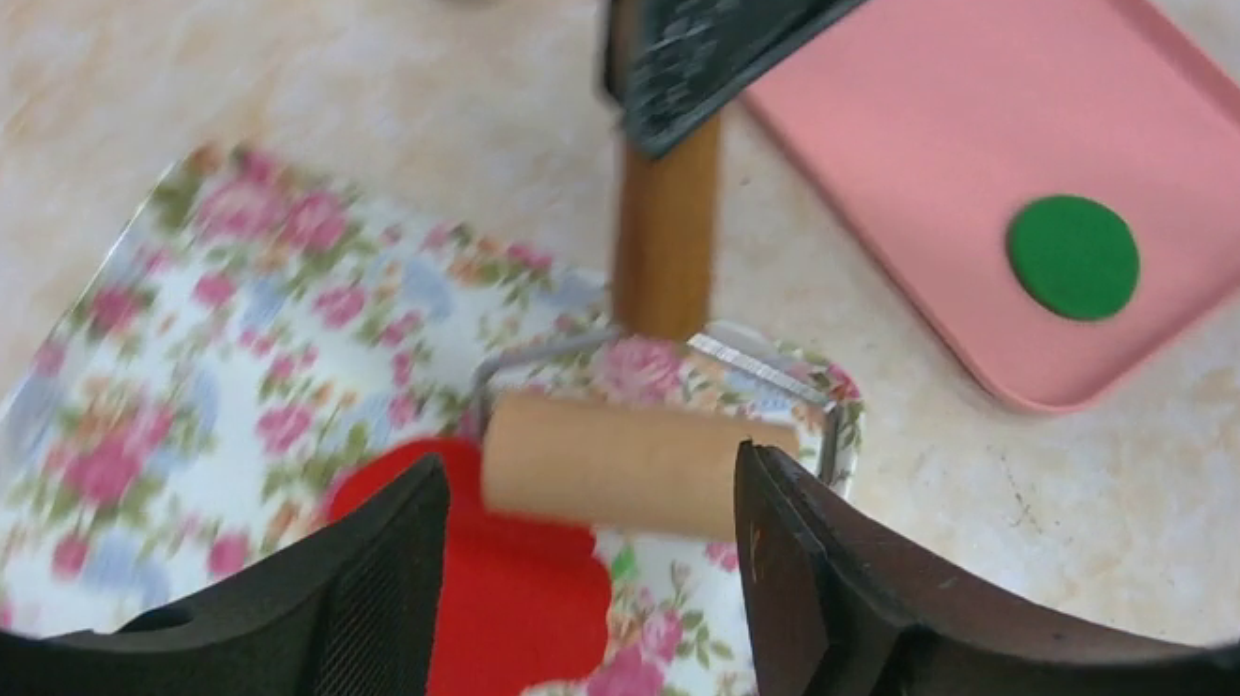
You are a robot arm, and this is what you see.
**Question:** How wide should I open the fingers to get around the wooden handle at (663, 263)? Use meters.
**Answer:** 0.024 m

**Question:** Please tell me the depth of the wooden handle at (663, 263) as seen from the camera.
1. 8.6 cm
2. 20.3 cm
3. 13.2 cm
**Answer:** 2

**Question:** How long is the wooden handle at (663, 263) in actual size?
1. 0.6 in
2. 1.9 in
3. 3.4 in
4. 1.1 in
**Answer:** 2

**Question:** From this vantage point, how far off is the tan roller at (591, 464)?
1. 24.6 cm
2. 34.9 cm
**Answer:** 1

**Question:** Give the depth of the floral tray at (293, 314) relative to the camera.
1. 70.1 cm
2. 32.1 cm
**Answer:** 2

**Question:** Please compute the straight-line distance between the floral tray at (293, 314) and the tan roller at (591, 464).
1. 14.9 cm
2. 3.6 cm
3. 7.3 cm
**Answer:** 1

